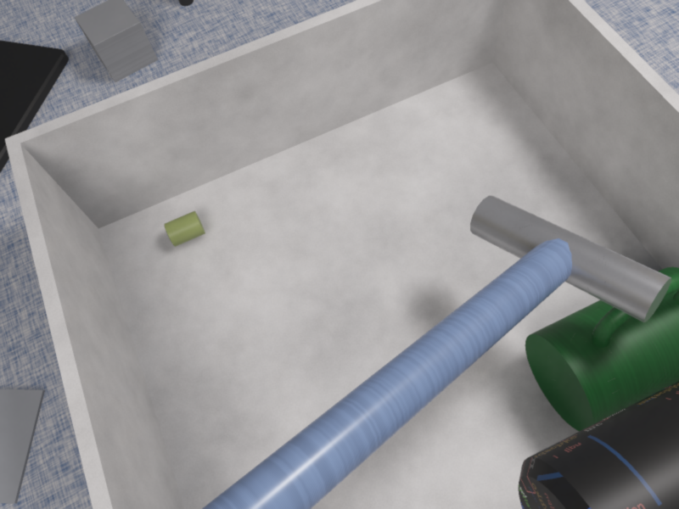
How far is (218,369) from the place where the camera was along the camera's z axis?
43.1 centimetres

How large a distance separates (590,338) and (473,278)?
11.1cm

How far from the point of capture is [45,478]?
40.8 cm

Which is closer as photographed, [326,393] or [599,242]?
[326,393]

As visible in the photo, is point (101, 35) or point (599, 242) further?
point (101, 35)

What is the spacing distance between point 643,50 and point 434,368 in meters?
0.439

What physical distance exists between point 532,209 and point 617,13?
242mm

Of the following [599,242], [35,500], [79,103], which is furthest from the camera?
[79,103]

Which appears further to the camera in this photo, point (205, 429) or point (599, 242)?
point (599, 242)

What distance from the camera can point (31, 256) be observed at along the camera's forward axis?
1.611 ft

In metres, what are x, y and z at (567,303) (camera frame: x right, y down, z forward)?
(0.168, 0.036, 0.432)

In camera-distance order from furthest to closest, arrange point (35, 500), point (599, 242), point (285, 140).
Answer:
point (285, 140) > point (599, 242) > point (35, 500)

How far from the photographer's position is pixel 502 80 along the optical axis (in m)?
0.532

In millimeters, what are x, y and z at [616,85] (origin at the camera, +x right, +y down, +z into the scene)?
(189, -116, 400)

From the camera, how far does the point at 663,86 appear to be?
0.369 meters

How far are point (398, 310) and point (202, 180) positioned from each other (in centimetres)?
20.3

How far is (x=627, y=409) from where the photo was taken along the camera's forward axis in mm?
270

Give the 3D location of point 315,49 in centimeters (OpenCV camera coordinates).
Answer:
(-1.8, -15.3, 43.5)

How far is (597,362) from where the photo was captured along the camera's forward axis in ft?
1.126

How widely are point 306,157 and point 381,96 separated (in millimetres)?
85

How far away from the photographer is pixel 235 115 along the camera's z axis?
1.495ft

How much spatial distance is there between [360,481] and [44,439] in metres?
0.229

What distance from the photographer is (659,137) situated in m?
0.383
